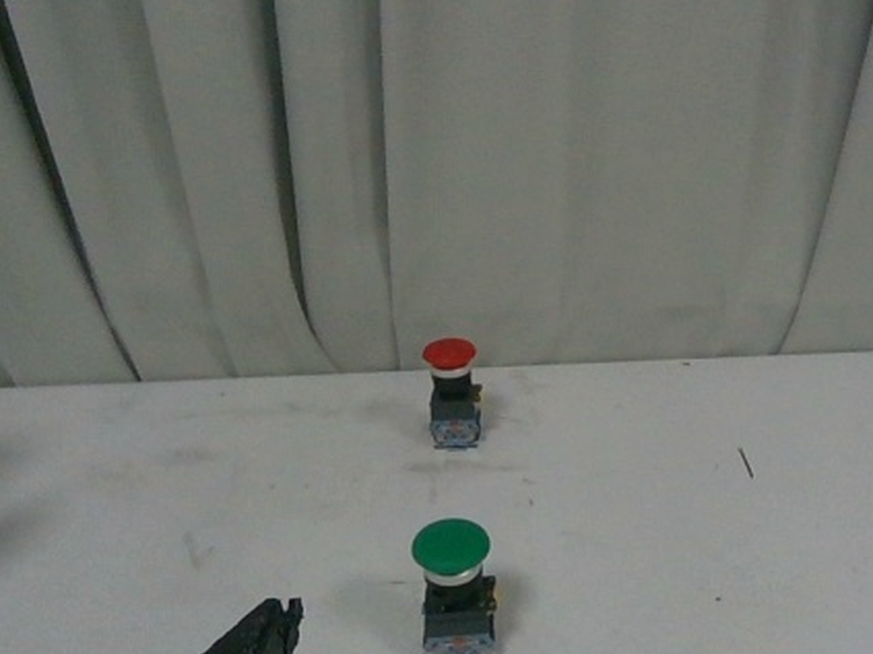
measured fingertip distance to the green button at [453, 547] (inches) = 11.8
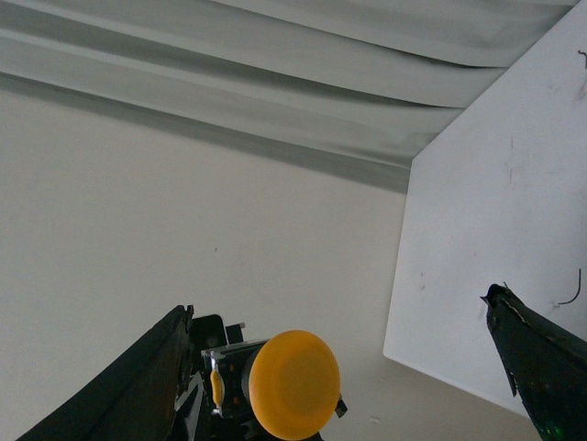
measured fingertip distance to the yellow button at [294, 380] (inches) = 1.6
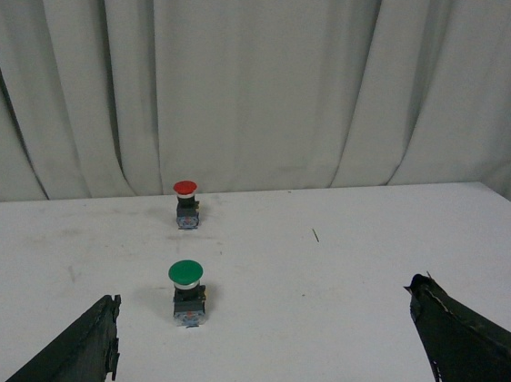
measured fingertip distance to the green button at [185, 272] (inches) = 11.8
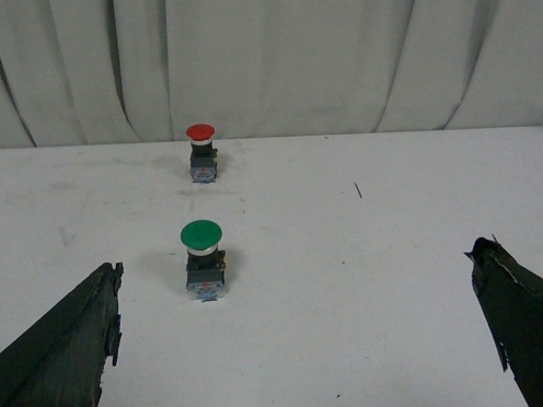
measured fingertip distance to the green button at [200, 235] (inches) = 11.8
